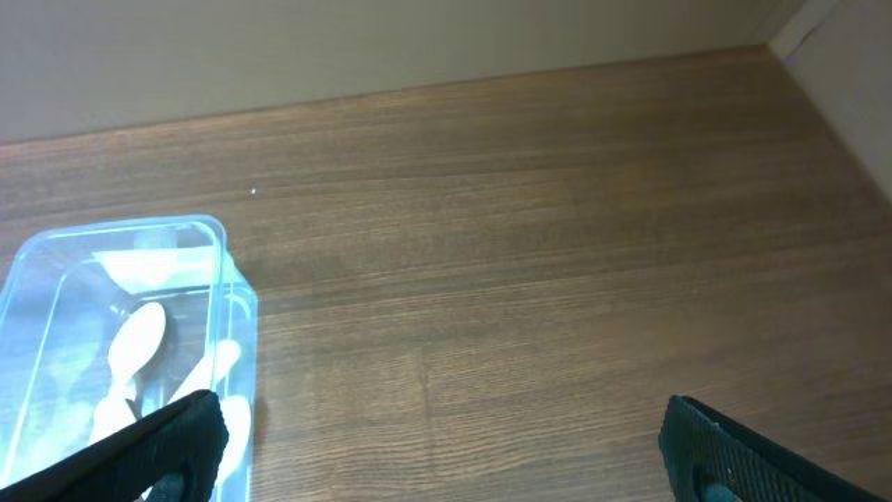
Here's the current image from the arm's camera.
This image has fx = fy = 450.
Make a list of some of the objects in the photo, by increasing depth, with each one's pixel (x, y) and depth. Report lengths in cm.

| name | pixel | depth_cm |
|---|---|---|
| white plastic spoon | [227, 353] | 30.1 |
| clear plastic container | [67, 294] | 31.9 |
| white plastic spoon | [140, 336] | 35.0 |

